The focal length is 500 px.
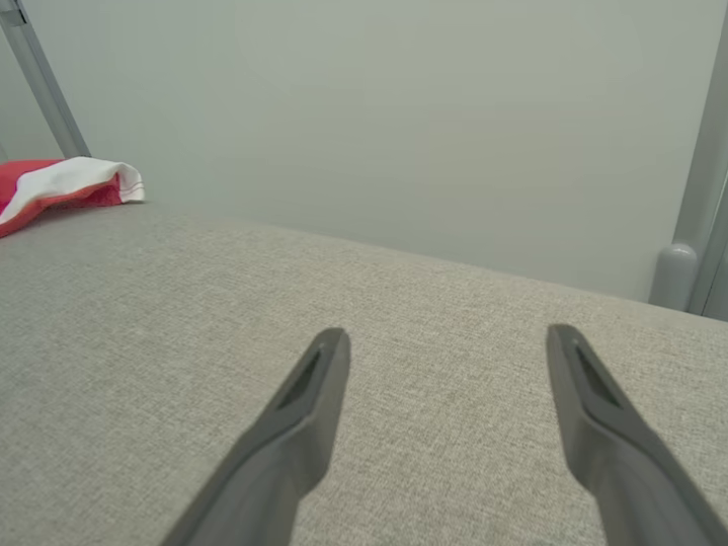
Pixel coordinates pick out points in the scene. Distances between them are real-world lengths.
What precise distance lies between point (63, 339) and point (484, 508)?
0.225 m

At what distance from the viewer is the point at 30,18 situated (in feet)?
2.650

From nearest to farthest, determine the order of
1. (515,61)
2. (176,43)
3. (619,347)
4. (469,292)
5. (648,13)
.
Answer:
1. (619,347)
2. (469,292)
3. (648,13)
4. (515,61)
5. (176,43)

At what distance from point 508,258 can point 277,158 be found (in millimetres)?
339

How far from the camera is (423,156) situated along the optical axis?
0.584 meters

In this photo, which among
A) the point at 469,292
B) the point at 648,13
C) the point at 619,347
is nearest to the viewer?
the point at 619,347

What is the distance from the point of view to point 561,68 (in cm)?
46.1

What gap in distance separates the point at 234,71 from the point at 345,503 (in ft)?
2.043

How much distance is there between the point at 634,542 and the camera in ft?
0.203

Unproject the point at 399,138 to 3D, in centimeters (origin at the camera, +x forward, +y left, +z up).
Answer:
(58.8, -4.2, 15.6)

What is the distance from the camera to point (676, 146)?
43.8 centimetres

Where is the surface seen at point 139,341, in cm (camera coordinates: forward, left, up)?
(25.4, 10.8, -3.4)

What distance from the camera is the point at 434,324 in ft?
0.769

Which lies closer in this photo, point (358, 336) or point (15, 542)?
point (15, 542)

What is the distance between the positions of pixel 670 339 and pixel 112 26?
2.616 feet

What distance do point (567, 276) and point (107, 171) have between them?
47.2 cm

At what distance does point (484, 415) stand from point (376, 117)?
0.473 metres

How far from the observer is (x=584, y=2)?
426mm

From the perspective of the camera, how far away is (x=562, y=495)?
0.147 m

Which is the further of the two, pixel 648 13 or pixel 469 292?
pixel 648 13

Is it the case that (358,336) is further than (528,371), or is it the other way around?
(358,336)

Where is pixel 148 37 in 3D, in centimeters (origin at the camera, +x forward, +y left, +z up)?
(70.9, 28.3, 31.1)

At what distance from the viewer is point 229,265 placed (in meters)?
0.315
